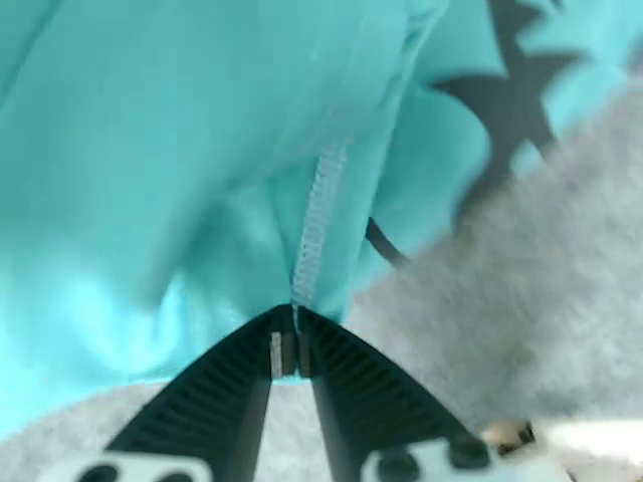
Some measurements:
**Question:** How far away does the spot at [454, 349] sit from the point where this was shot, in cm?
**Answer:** 18.7

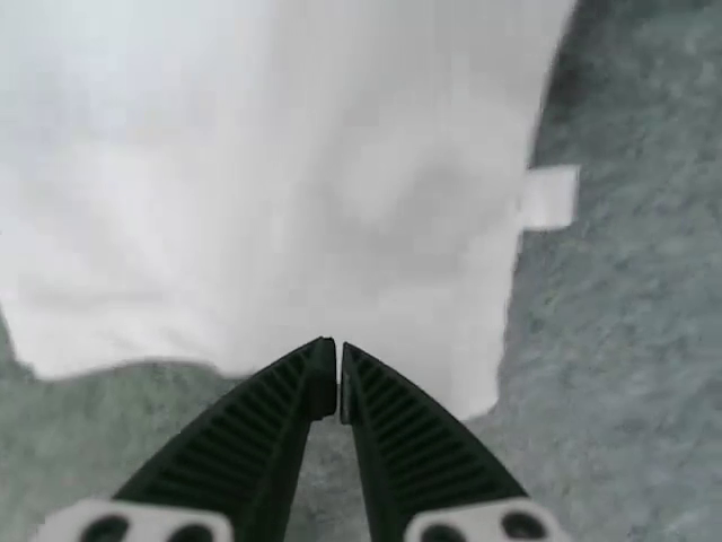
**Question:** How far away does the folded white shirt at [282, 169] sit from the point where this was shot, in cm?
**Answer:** 14.6

